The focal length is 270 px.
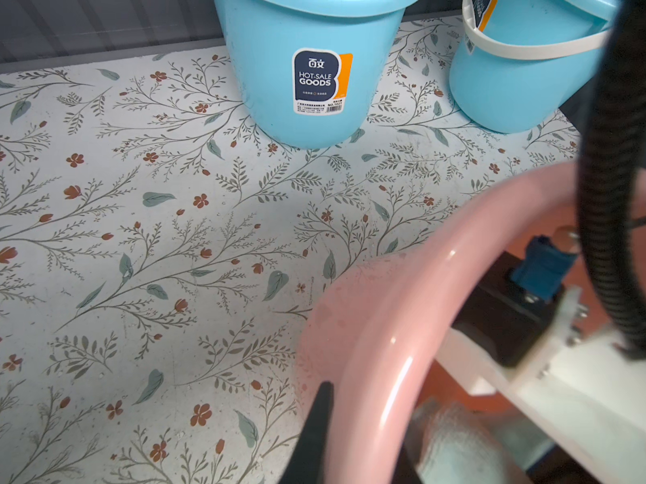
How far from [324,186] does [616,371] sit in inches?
11.83

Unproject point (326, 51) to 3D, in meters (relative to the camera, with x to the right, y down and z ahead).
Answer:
(0.003, -0.149, 0.226)

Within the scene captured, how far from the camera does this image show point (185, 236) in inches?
11.86

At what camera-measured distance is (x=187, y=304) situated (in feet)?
0.90

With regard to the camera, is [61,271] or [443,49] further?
[443,49]

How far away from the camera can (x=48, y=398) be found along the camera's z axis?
0.790ft

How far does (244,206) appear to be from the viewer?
0.32 meters

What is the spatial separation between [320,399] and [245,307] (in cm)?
21.0

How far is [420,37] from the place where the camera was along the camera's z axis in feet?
1.57

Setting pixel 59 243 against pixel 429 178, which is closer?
pixel 59 243

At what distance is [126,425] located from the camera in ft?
0.78

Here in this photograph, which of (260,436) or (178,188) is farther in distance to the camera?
(178,188)

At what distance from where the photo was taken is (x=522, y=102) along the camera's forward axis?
1.126 feet

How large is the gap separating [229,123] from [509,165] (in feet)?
1.31

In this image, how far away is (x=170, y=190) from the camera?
0.32 meters

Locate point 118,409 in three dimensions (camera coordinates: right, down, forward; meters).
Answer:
(-0.168, 0.129, 0.241)

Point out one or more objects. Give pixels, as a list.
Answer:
- cloth [459,452]

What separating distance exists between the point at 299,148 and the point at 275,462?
0.31 m
